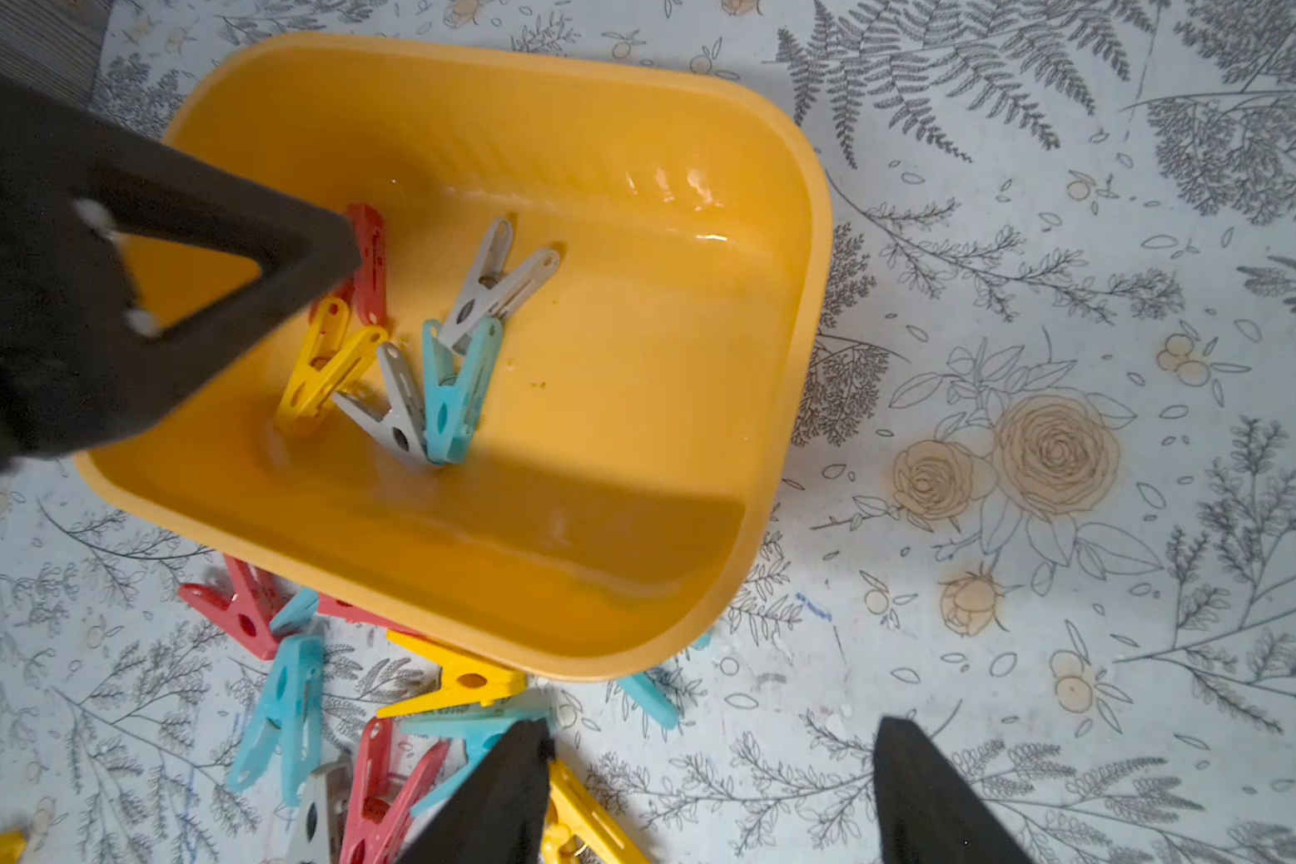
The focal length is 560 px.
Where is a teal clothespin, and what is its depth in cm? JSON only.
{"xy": [283, 720], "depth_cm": 21.3}
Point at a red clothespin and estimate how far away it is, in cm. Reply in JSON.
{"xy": [378, 821], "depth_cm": 20.0}
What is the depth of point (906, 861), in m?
0.083
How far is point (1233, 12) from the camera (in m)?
0.209
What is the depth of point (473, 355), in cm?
22.3
